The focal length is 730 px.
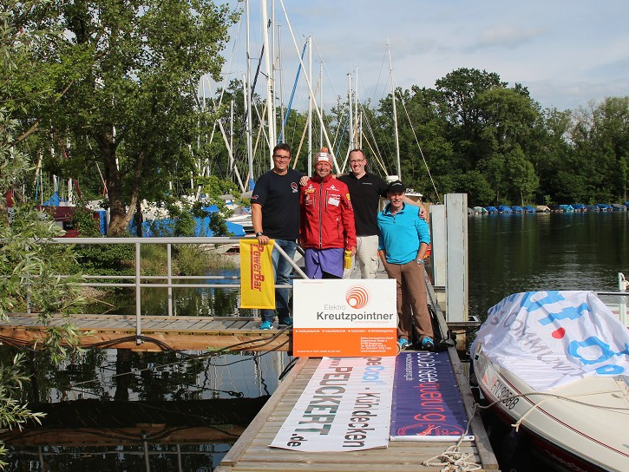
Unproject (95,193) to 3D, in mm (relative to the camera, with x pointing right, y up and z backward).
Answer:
(-15767, 3017, -52305)

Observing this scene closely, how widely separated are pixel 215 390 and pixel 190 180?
48.5ft

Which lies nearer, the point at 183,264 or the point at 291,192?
the point at 291,192

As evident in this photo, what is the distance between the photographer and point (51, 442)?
30.8ft

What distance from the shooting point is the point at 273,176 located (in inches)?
358

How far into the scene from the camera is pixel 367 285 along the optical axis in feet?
28.8

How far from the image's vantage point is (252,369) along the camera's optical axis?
13.1 metres

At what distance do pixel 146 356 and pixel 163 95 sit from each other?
339 inches

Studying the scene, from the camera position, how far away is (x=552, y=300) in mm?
7677

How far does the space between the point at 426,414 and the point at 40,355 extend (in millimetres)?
9150

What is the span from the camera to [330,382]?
774 centimetres

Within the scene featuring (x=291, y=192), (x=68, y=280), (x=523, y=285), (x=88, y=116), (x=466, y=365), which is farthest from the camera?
(x=523, y=285)

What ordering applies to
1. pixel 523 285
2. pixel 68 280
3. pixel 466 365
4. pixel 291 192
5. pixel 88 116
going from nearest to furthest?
pixel 68 280
pixel 291 192
pixel 466 365
pixel 88 116
pixel 523 285

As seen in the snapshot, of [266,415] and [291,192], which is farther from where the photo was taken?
[291,192]

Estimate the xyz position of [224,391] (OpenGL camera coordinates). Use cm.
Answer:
(-145, -251, -1167)

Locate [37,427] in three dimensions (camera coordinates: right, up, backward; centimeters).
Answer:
(-381, -263, -991)

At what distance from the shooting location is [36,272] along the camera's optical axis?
234 inches

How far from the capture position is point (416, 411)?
6.65 metres

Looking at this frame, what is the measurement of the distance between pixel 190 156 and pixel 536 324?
1618cm

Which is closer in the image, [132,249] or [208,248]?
[132,249]

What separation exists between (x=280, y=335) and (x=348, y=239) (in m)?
1.54

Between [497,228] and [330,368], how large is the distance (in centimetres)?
5069

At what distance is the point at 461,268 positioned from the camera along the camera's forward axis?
404 inches
